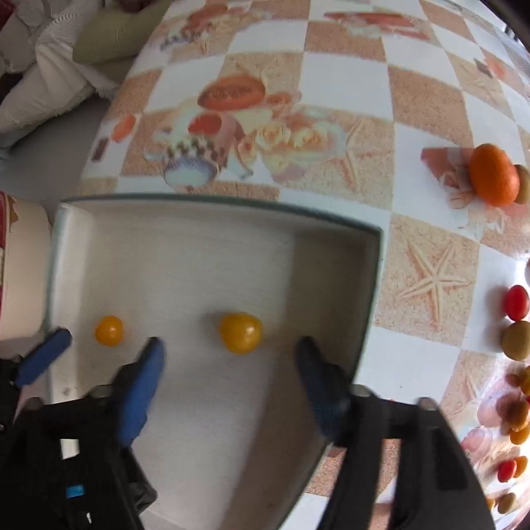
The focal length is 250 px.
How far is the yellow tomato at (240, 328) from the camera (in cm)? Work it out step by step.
Actual span ≈ 2.1 cm
Endpoints: (240, 312), (240, 354)
Apparent span = 354 - 312 = 42 px
Depth = focal length × actual span / apparent span = 250 × 2.1 / 42 = 12.5 cm
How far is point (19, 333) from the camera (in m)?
0.915
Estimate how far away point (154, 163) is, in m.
0.167
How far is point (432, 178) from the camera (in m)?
0.103
